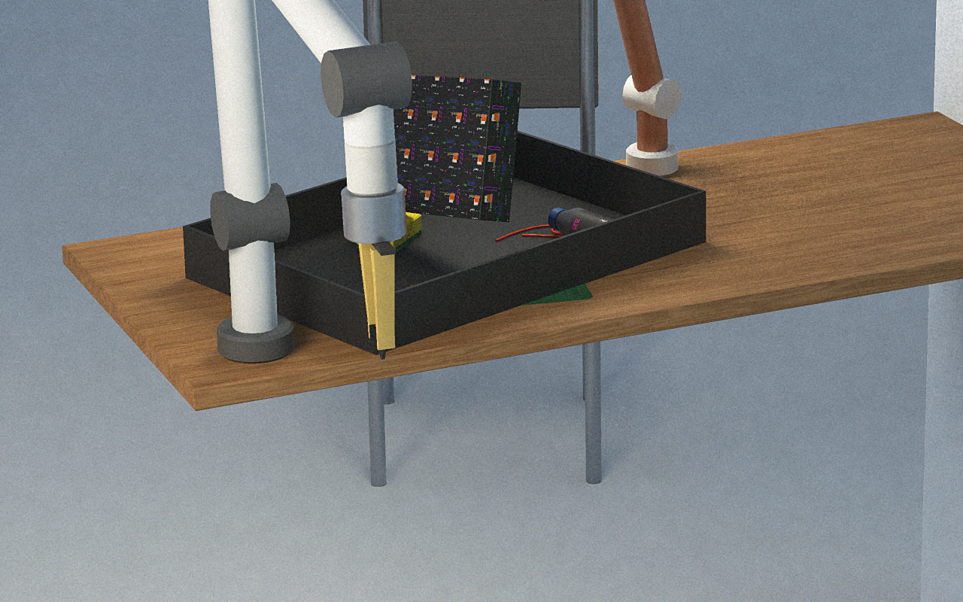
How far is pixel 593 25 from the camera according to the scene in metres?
6.26

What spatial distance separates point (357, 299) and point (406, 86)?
624 millimetres

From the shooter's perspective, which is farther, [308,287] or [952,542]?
[952,542]

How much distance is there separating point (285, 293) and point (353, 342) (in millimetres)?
142

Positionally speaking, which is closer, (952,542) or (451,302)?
(451,302)

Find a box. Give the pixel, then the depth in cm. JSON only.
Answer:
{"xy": [458, 147], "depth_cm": 470.5}

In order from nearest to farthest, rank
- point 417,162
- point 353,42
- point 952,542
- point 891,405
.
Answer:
point 353,42
point 417,162
point 952,542
point 891,405

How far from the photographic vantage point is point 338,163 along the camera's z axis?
784.5cm

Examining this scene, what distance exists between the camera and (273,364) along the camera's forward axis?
14.585 ft

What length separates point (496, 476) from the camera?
6191 mm

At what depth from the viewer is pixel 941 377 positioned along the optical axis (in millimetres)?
5494

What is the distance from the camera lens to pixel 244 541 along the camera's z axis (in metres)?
5.96

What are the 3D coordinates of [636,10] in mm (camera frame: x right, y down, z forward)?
(222, -416, 4993)

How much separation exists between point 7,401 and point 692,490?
1.34 metres

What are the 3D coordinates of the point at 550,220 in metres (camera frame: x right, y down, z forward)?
(0.096, -0.112, 4.852)

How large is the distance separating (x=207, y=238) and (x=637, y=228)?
0.58 metres

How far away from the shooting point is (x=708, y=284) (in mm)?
4686

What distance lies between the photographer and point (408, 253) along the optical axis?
4.82 metres
